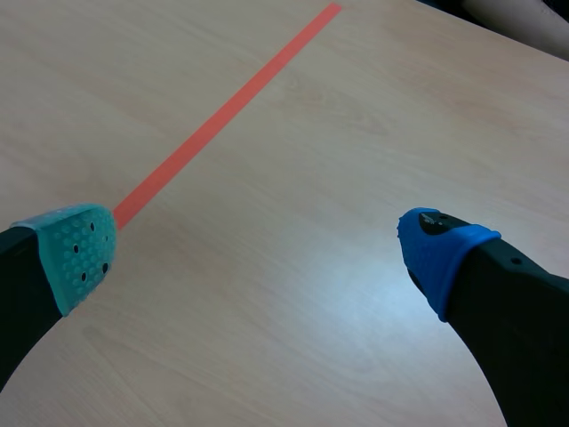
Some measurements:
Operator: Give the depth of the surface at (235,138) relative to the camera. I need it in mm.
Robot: 374 mm
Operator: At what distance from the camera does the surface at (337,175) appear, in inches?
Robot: 14.3 in
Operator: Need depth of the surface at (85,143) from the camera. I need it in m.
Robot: 0.351 m
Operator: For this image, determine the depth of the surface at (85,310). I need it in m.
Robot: 0.272 m
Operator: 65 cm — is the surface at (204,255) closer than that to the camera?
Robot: yes
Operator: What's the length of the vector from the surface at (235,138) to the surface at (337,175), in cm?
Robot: 11.6 cm
